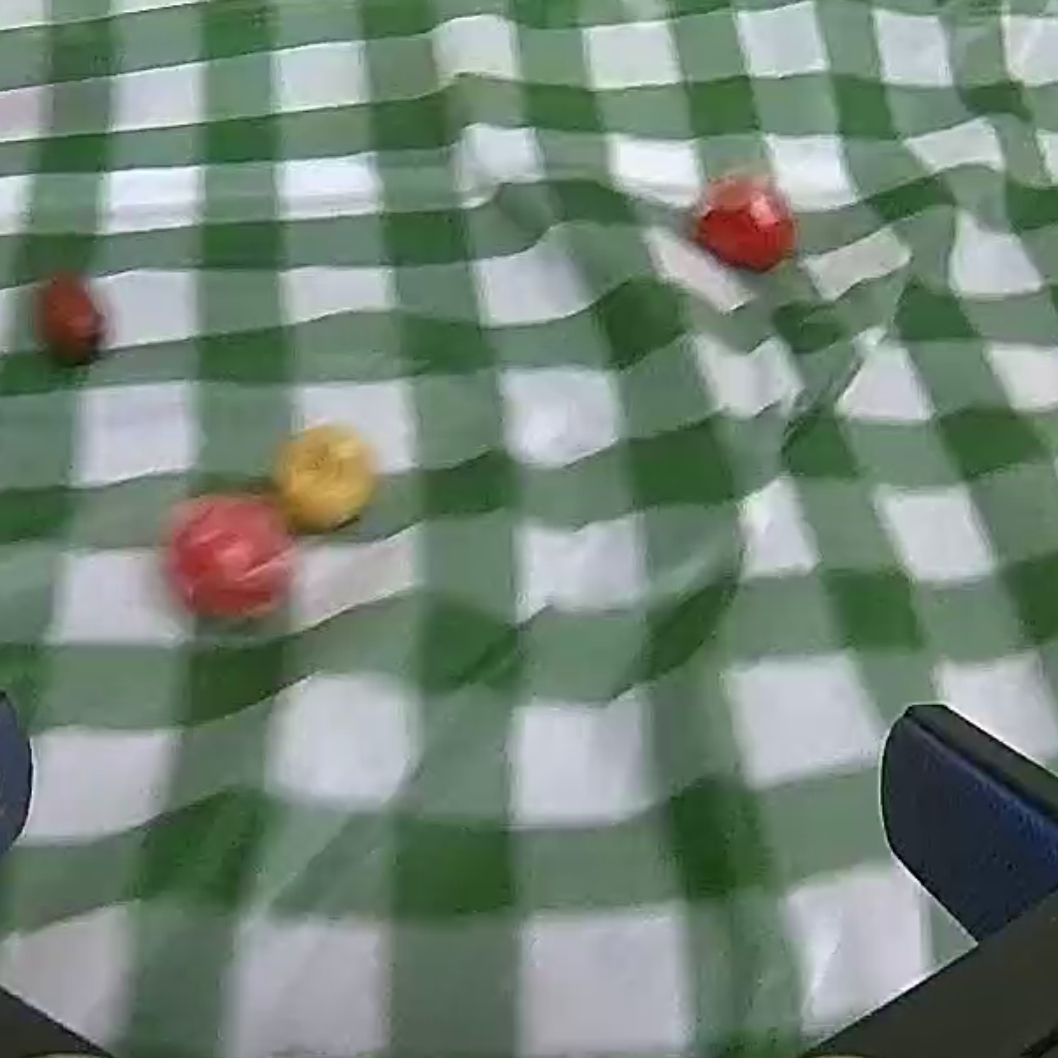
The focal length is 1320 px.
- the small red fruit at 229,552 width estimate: 3 cm
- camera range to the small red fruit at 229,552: 31 cm
